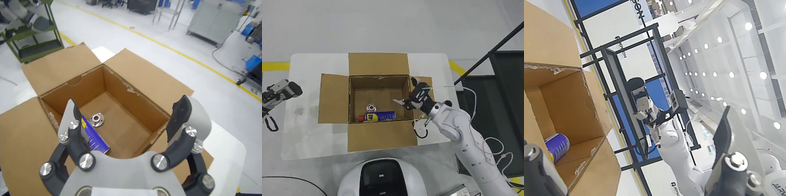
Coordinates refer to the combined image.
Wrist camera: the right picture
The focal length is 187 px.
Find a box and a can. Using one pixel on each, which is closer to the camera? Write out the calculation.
Box: at (553, 110), depth ~ 59.3 cm
Can: at (557, 144), depth ~ 48.0 cm
Compare the depths: 48.0 < 59.3
Answer: can
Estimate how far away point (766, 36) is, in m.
4.381
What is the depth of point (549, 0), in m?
2.507
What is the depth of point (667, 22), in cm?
485.9
